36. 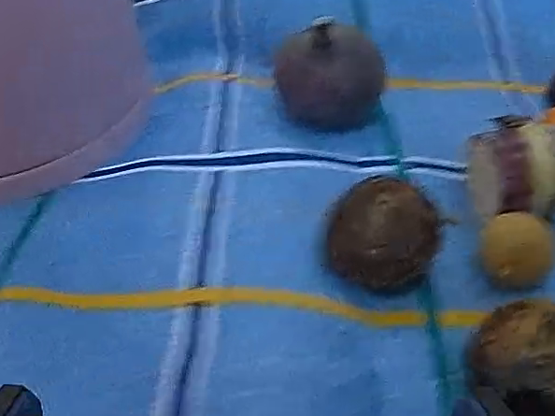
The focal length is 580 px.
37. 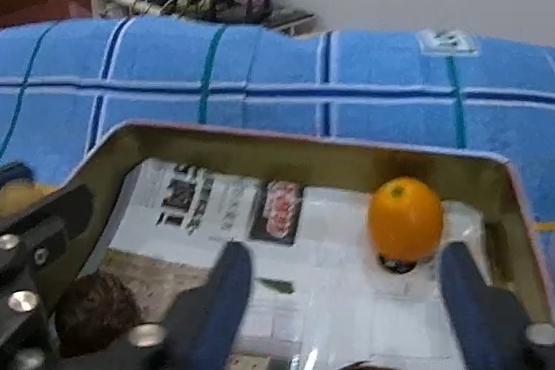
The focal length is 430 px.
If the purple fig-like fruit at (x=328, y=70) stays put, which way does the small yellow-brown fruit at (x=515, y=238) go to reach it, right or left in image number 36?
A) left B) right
A)

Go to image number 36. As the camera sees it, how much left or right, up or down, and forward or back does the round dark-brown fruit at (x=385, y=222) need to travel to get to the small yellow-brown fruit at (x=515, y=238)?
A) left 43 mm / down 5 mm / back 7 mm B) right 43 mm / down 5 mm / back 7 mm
B)

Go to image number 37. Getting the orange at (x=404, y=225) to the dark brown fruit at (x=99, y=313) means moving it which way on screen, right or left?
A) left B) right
A)

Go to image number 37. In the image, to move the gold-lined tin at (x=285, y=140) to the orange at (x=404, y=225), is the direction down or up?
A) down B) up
A)

